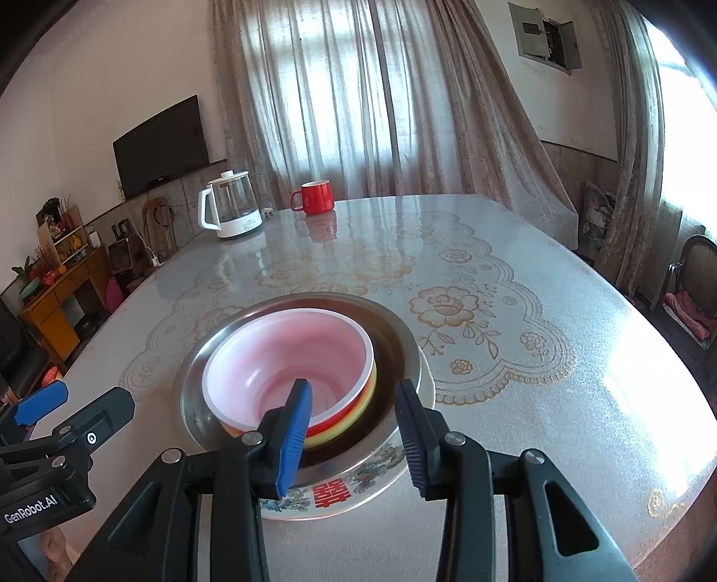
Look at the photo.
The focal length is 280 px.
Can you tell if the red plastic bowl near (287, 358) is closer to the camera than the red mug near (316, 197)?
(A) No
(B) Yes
B
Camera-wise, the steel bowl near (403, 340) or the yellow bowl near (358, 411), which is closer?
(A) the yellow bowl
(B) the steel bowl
A
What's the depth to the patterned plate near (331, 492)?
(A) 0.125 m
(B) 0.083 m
A
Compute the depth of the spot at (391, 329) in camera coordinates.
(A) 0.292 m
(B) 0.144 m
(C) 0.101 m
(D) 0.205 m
D
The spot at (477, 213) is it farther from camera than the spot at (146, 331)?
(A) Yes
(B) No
A
